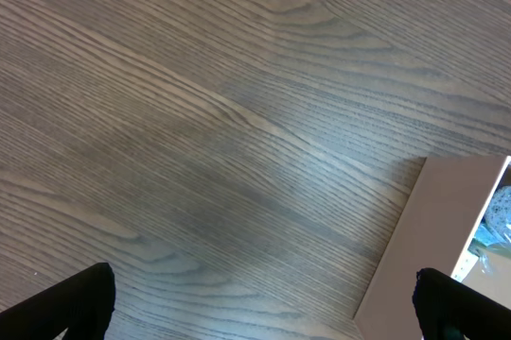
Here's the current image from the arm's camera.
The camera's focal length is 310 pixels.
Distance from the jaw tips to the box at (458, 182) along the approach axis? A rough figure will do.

Close to 0.15 meters.

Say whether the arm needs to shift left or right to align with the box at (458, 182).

Easy: right.

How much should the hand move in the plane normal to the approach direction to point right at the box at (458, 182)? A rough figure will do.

You'd move 0.16 meters right and 0.05 meters down.

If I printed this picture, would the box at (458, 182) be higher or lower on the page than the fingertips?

In the picture, the box at (458, 182) appears higher than the fingertips.

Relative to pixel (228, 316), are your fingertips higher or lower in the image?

The fingertips are higher in the image.

